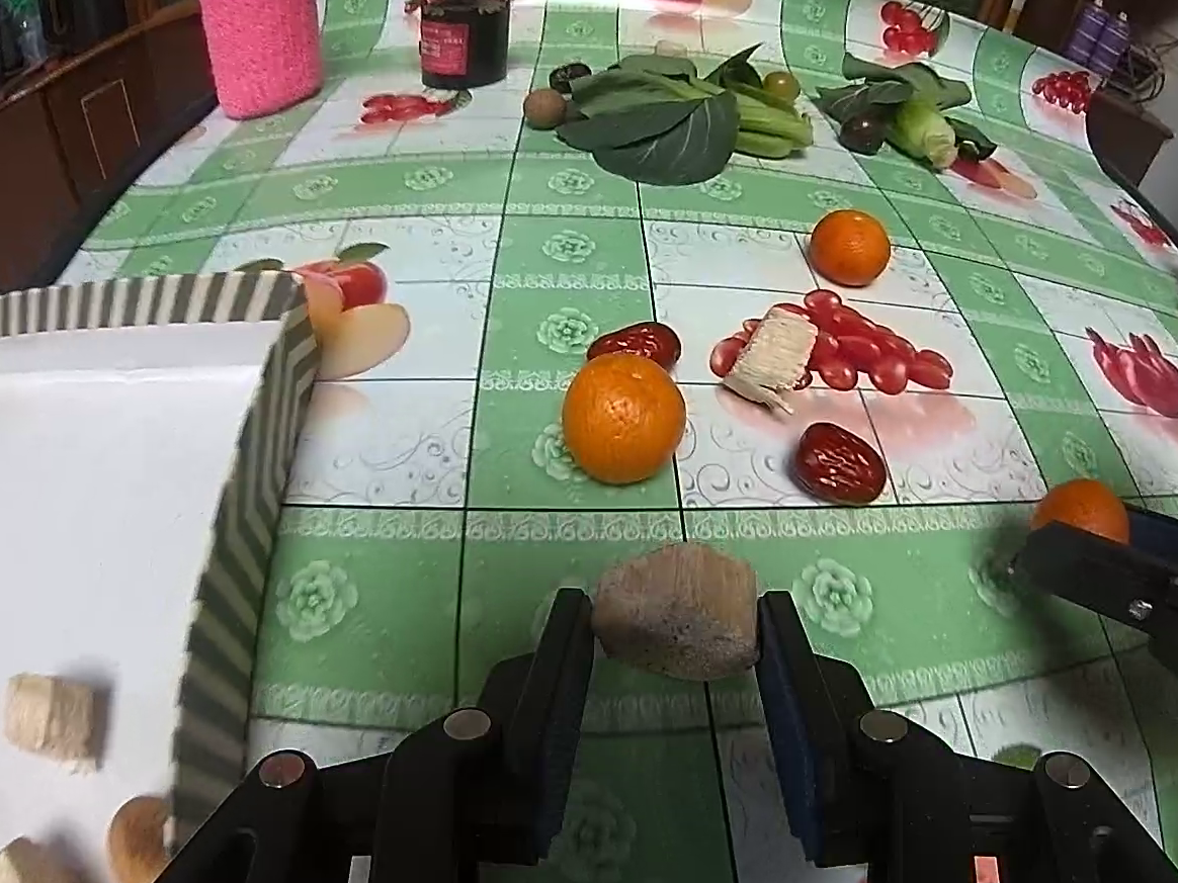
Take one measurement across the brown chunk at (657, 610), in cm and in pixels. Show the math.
Real size ≈ 3.0 cm
Edges: (594, 609), (756, 614)
Size in pixels = √((756 − 594)² + (614 − 609)²) = 162 px
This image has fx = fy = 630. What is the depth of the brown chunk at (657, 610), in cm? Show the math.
Depth = focal length × real size / size in pixels = 630 × 3.0 / 162 = 11.7 cm
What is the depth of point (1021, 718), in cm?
14.4
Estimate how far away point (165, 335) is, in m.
0.153
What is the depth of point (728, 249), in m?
0.247
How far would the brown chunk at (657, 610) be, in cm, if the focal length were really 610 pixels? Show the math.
Depth = focal length × real size / size in pixels = 610 × 3.0 / 162 = 11.3 cm
